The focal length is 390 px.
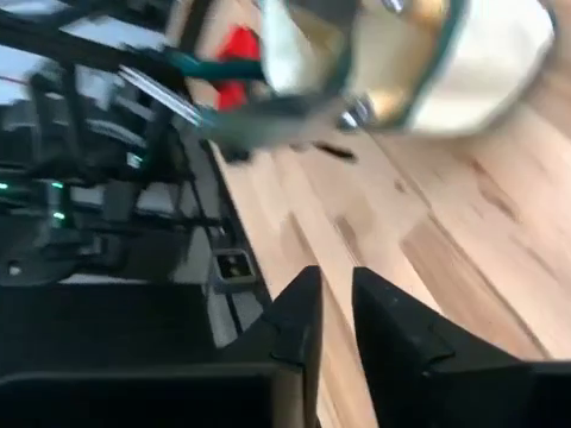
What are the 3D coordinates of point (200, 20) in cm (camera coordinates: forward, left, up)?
(67.4, 14.5, 33.1)

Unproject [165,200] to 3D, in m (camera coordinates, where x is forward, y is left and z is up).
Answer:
(3.251, 0.981, 0.111)

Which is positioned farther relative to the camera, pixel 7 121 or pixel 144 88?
pixel 7 121

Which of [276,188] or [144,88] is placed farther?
[144,88]

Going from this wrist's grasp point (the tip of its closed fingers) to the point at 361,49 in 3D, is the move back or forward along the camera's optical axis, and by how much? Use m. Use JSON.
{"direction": "forward", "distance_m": 0.074}

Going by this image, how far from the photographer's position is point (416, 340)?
0.06 meters

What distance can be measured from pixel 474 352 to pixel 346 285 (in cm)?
29.9

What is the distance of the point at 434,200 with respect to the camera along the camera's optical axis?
11.11 inches

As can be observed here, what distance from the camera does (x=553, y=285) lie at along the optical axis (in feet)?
0.71

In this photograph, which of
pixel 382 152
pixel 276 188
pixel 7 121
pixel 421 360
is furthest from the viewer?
pixel 7 121

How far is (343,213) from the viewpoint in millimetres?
360

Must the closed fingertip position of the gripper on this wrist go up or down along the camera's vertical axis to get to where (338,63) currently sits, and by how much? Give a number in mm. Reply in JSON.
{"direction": "up", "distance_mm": 96}

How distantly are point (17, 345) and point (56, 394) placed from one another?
209.2cm

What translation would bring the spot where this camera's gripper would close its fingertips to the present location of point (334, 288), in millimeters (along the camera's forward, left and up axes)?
(258, -31, -51)

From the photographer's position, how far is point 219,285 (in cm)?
45.5

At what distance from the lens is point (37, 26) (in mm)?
589

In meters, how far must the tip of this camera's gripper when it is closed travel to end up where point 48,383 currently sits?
0.08

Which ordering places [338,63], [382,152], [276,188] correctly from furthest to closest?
1. [276,188]
2. [382,152]
3. [338,63]

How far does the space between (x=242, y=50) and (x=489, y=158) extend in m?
0.37

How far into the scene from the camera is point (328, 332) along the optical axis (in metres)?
0.37

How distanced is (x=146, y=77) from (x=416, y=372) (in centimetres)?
71.5

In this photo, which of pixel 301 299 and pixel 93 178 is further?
pixel 93 178

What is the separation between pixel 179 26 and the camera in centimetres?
71.2

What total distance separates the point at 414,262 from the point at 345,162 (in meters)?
0.12

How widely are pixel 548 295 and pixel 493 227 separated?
52 mm

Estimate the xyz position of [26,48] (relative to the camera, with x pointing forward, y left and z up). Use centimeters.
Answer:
(59.9, 38.7, 24.8)

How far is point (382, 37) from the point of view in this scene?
0.18 m
